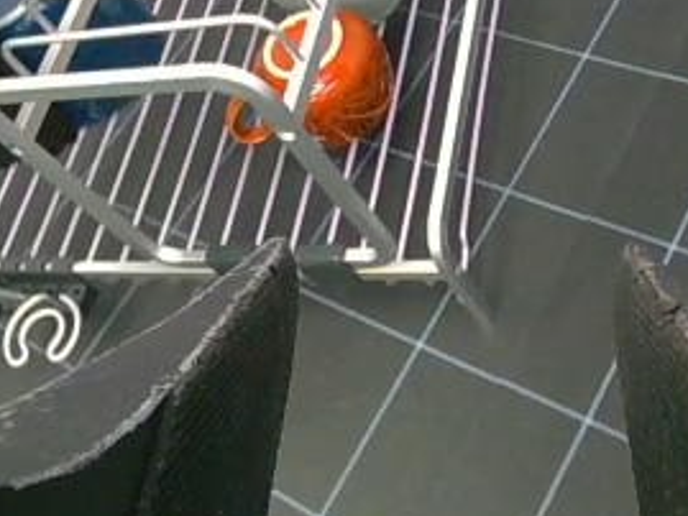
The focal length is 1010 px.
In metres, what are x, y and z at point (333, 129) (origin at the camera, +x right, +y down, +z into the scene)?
(-0.006, -0.079, 0.610)

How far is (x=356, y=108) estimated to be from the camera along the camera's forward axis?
60.0 centimetres

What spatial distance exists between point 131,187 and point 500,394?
32.1 cm

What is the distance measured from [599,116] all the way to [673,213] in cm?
8.4

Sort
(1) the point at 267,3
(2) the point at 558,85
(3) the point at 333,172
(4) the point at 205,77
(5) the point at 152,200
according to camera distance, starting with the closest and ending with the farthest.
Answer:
1. (4) the point at 205,77
2. (3) the point at 333,172
3. (2) the point at 558,85
4. (5) the point at 152,200
5. (1) the point at 267,3

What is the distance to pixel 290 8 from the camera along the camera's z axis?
64.5 cm

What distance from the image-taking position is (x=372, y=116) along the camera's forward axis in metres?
0.61

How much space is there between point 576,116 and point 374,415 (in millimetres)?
218

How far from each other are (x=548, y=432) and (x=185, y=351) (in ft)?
1.47

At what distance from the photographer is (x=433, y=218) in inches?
20.19

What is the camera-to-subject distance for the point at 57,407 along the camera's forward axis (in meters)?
0.10

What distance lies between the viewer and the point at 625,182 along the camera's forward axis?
0.58m

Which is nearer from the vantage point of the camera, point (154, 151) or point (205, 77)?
point (205, 77)

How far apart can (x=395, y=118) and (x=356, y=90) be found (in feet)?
0.26

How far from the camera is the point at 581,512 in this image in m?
0.51

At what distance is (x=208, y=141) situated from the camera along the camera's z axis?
72.4 centimetres

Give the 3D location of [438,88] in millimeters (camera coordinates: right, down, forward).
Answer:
(63, -114, 663)

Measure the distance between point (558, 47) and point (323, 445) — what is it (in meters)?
0.29

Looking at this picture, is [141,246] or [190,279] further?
[190,279]

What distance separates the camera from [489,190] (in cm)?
61.0

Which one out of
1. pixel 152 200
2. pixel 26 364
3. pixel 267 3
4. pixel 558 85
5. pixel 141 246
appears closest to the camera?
pixel 26 364

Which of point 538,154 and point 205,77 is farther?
point 538,154

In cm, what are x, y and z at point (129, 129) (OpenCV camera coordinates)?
(-15.8, -9.7, 76.1)
